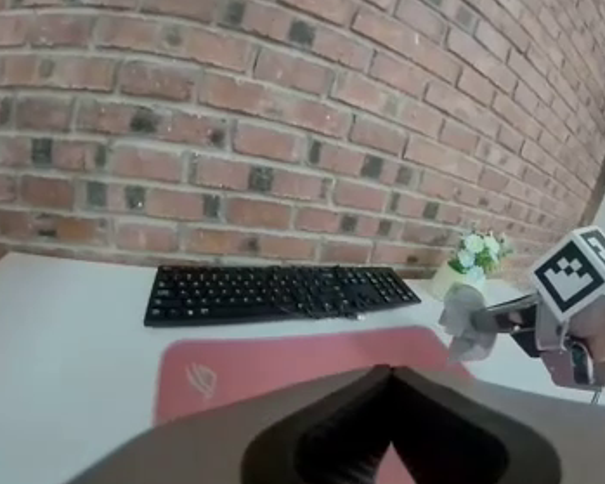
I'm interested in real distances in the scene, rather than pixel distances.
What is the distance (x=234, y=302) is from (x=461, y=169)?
21.11 inches

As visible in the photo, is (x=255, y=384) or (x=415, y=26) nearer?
(x=255, y=384)

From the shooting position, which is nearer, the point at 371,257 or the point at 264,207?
the point at 264,207

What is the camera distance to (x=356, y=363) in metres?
0.32

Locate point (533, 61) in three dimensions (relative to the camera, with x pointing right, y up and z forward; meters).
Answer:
(0.538, 0.475, 0.402)

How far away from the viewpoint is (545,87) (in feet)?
1.44

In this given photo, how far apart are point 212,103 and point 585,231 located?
495 mm

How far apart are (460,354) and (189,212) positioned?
1.504ft

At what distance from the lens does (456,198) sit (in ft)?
1.77

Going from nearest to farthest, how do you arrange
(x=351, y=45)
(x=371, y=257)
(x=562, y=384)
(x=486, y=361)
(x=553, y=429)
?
(x=553, y=429), (x=562, y=384), (x=486, y=361), (x=351, y=45), (x=371, y=257)

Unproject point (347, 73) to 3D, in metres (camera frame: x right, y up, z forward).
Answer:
(0.059, 0.277, 0.384)

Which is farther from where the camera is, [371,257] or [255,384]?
[371,257]

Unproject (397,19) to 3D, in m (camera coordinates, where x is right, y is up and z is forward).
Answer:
(0.135, 0.386, 0.347)

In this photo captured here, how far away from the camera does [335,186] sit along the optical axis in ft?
1.54

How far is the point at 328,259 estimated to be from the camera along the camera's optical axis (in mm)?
531

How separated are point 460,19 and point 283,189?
0.48 meters

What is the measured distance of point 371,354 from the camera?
0.34 metres

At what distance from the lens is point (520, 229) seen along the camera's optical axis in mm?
651

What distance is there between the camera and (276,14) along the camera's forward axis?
0.33 meters

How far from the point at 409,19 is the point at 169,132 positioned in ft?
1.43

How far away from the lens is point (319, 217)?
1.604 feet

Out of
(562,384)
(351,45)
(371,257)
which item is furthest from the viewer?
(371,257)

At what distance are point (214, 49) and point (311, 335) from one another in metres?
0.43
